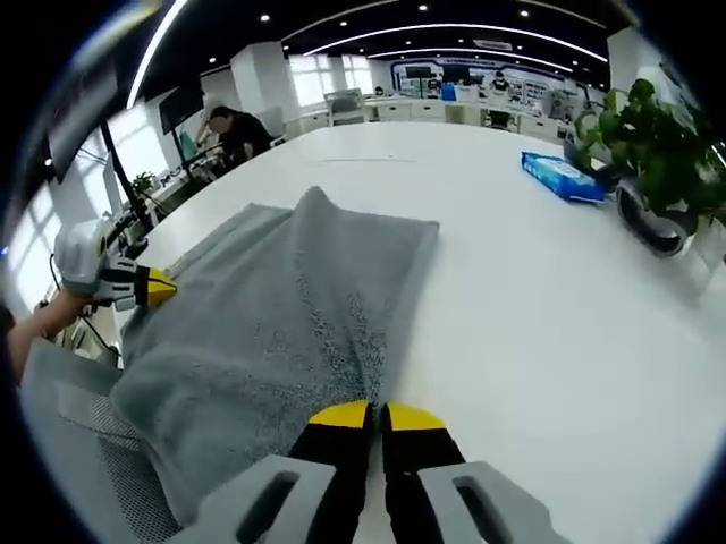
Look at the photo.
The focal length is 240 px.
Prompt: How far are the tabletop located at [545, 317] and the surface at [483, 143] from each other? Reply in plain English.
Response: From the tabletop located at [545, 317] to the surface at [483, 143] it is 60.1 centimeters.

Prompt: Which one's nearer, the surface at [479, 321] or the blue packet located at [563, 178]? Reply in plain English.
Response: In this photo, of the surface at [479, 321] and the blue packet located at [563, 178], the one closer to the camera is the surface at [479, 321].

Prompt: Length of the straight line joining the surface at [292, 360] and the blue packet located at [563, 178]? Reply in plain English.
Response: The blue packet located at [563, 178] lies at a distance from the surface at [292, 360] of about 45.4 centimeters.

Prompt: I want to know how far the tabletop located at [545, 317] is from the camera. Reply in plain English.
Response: Judging by eye, the tabletop located at [545, 317] is 15.5 centimeters from the camera.

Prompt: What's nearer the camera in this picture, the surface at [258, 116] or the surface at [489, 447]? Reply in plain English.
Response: Of the surface at [489, 447] and the surface at [258, 116], the one nearer the lens is the surface at [489, 447].

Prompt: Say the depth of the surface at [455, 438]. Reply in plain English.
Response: The depth of the surface at [455, 438] is 11.2 centimeters.

